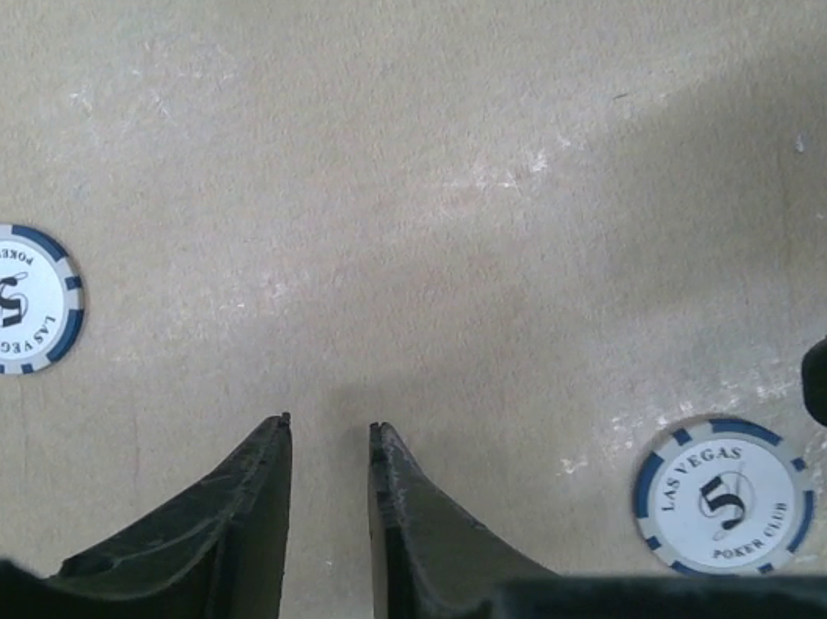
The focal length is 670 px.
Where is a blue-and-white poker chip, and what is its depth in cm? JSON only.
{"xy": [11, 286], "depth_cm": 17.6}
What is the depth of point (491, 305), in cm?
16.3
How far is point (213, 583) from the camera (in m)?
0.066
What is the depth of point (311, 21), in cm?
16.2
